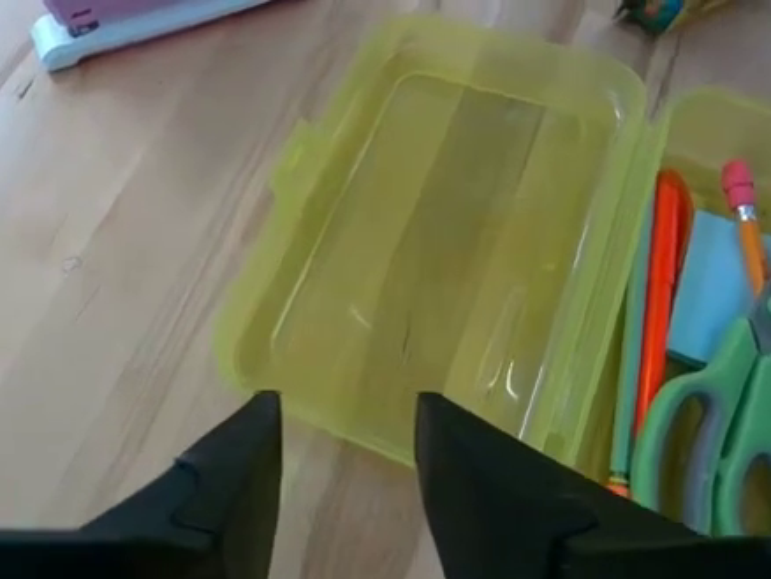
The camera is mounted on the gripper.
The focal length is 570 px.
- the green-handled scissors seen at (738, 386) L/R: right
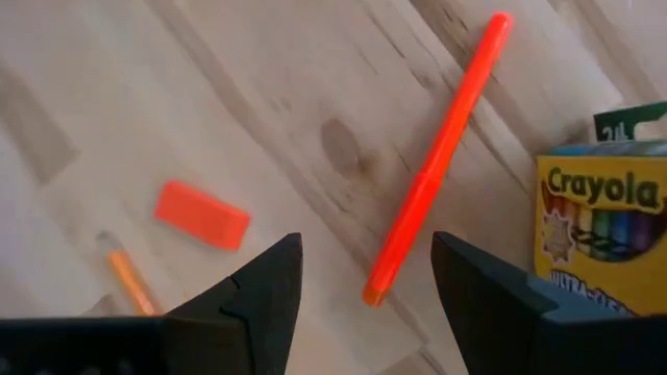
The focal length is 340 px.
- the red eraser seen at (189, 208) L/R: left
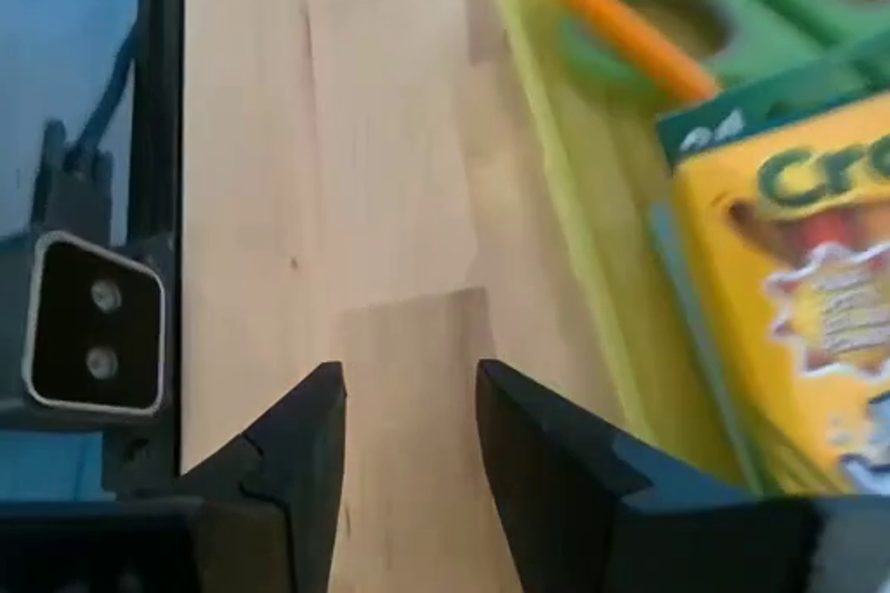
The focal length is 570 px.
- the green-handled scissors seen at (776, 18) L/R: right
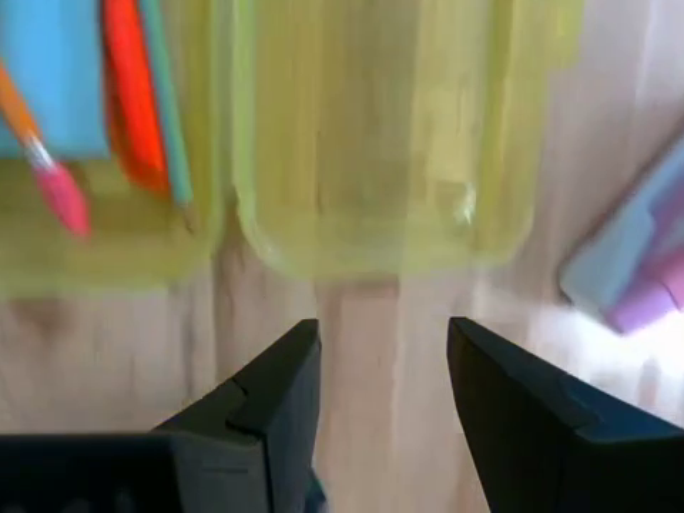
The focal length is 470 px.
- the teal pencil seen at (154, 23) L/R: left
